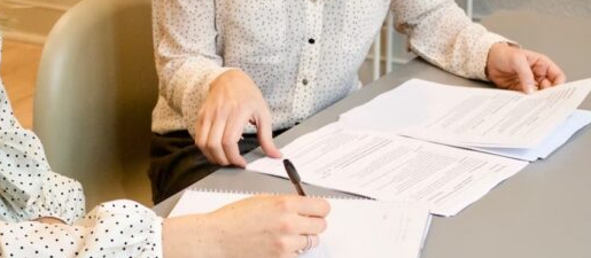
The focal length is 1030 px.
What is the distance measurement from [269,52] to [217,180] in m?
0.38

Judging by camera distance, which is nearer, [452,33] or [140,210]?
[140,210]

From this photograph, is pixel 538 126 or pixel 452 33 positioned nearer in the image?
pixel 538 126

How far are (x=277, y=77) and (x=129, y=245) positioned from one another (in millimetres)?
647

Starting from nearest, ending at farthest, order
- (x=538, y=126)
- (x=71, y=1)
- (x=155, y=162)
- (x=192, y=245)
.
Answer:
(x=192, y=245) < (x=538, y=126) < (x=155, y=162) < (x=71, y=1)

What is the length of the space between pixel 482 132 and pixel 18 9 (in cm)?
310

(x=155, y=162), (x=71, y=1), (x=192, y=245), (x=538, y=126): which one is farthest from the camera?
(x=71, y=1)

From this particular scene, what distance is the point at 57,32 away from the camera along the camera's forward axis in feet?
5.06

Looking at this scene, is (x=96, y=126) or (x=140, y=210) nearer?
(x=140, y=210)

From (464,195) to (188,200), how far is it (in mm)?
318

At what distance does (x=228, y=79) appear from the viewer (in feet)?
4.44

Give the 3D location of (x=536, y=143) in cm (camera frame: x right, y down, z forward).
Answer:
(30, 2, 130)

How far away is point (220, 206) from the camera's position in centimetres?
114

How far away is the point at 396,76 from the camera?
1.61 m

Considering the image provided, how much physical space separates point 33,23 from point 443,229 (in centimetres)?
323

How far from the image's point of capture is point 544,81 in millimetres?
1537

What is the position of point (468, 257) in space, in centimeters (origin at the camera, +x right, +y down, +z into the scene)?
(18, 13, 105)

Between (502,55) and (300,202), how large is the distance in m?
0.61

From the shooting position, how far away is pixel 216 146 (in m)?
1.26

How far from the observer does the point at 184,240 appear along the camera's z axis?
1.02 metres

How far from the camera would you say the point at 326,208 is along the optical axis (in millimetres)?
1053

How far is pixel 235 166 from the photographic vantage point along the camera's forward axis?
1.28m

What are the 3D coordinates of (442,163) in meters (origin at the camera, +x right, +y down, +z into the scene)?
(0.18, 0.04, 1.28)
